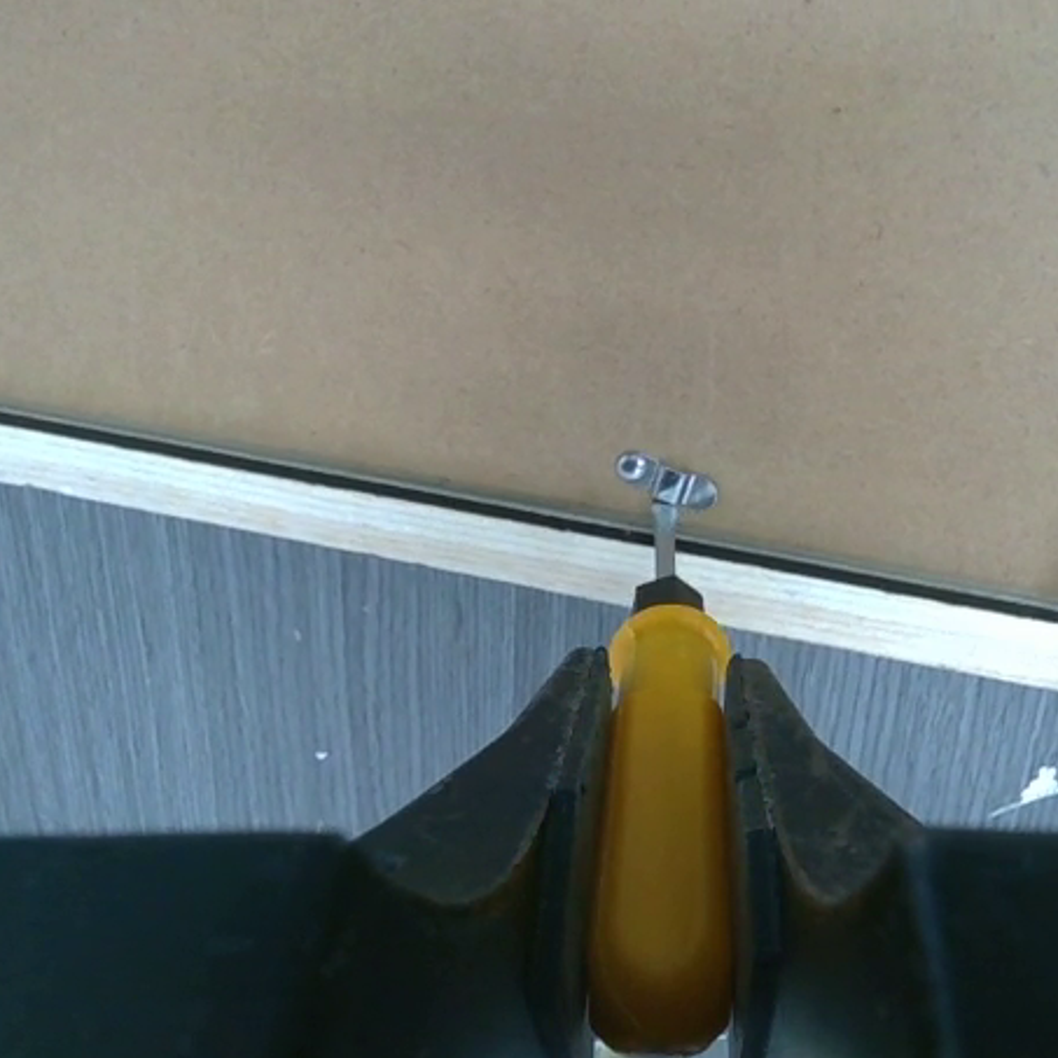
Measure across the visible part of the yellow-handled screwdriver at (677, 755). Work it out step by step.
True size ≈ 1.1 cm
Edges: (608, 755), (725, 755)
Size in pixels = 725 - 608 = 117 px
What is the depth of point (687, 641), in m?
0.132
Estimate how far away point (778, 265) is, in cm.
20.2
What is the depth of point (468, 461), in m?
0.229
